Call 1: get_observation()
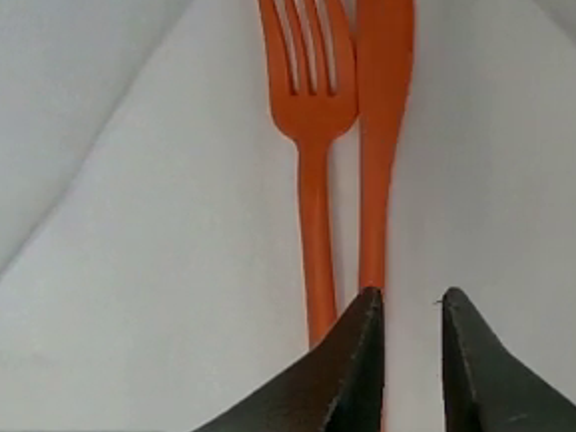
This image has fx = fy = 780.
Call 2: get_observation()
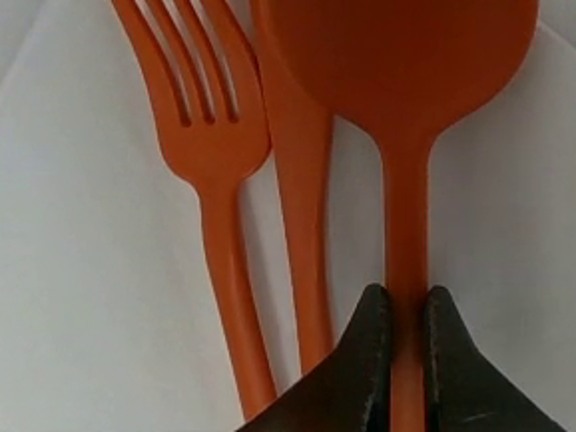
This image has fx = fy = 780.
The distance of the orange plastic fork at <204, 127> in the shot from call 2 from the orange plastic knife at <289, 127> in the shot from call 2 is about 1.7 cm.
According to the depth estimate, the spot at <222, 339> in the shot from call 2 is 17.1 cm from the camera.
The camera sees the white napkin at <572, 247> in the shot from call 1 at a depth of 19.3 cm.
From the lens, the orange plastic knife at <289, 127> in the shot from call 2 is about 14.6 cm away.
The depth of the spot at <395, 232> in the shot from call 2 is 13.6 cm.
